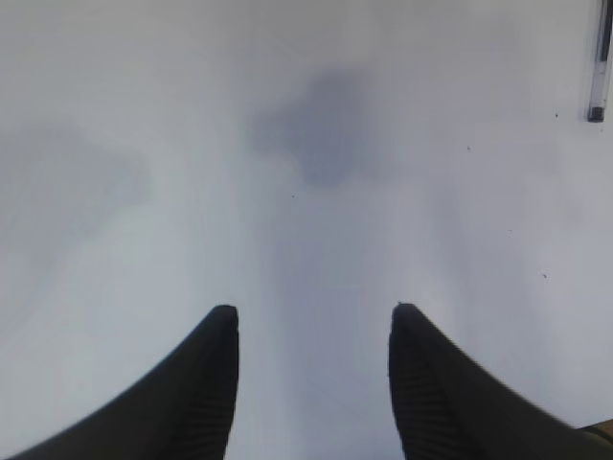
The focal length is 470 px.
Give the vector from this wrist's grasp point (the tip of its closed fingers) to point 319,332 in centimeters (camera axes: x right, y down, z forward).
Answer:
(0.5, 3.8, 15.8)

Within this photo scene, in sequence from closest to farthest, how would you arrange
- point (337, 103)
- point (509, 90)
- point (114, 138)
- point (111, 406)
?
1. point (111, 406)
2. point (114, 138)
3. point (337, 103)
4. point (509, 90)

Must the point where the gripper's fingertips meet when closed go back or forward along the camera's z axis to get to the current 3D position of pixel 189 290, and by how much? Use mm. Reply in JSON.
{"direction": "forward", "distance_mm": 143}

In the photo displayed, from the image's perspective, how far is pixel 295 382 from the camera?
0.276 metres

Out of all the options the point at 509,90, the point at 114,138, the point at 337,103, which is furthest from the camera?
the point at 509,90

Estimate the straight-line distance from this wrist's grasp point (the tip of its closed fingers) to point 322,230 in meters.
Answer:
0.159

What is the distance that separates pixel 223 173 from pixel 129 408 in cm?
19.9

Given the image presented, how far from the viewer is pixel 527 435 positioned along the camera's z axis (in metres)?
0.066

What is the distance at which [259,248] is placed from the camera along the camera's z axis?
0.887 ft

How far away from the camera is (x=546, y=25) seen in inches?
11.91

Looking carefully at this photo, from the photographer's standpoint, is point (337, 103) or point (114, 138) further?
point (337, 103)

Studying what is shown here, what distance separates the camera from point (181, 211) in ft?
0.858

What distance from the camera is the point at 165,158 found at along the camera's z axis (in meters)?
0.259

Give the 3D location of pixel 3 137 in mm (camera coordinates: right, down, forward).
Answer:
(-155, -39, 243)

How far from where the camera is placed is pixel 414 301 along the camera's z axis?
29.0 centimetres

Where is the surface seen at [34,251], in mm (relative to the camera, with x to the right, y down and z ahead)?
(-142, 19, 248)

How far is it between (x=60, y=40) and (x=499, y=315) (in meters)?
0.300

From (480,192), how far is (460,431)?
247mm

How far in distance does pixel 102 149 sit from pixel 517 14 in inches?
10.29

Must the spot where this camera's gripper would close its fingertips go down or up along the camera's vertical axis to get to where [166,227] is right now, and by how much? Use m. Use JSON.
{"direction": "up", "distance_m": 0.024}

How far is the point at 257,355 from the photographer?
272mm

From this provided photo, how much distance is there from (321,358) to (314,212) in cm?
8.7

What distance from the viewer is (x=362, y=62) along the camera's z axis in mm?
279

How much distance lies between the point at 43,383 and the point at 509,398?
0.251 metres

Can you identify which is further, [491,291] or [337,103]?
[491,291]

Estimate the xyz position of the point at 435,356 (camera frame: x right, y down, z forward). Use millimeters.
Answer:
(24, 27, 90)

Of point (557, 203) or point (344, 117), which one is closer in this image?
point (344, 117)
